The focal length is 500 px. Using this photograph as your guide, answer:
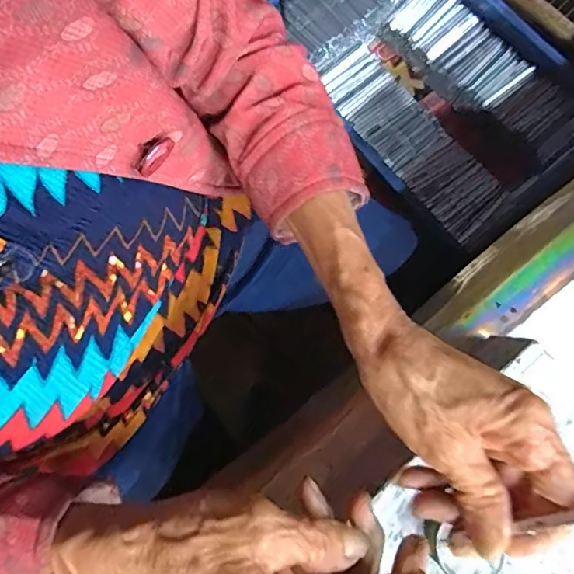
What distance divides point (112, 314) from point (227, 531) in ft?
0.438

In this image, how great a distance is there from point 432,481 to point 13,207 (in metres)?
0.238

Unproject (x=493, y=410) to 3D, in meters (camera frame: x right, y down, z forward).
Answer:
(0.087, 0.050, 0.224)

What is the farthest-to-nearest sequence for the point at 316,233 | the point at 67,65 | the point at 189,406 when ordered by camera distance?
the point at 189,406 → the point at 316,233 → the point at 67,65

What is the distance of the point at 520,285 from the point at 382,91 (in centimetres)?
35.4

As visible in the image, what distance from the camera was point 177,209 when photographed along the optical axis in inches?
12.06

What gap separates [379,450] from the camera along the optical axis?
41.2 cm

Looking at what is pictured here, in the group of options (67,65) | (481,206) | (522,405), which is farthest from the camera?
(481,206)

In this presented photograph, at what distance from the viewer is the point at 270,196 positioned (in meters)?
0.288

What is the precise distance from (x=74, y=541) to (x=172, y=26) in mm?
254

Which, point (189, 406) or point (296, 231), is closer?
point (296, 231)

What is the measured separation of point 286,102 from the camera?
11.08 inches

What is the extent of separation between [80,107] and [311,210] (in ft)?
0.417

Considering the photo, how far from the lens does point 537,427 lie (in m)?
0.221

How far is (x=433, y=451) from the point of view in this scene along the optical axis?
23.1cm

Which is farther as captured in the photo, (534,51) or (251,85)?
(534,51)

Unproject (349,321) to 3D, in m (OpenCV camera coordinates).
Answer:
(0.031, 0.015, 0.252)

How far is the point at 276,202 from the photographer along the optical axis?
288 mm

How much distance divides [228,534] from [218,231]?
229 millimetres

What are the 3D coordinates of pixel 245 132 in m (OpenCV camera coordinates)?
(-0.025, -0.093, 0.291)

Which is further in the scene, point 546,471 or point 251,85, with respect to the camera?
point 251,85

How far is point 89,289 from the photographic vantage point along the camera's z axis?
278mm

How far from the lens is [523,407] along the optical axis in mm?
223
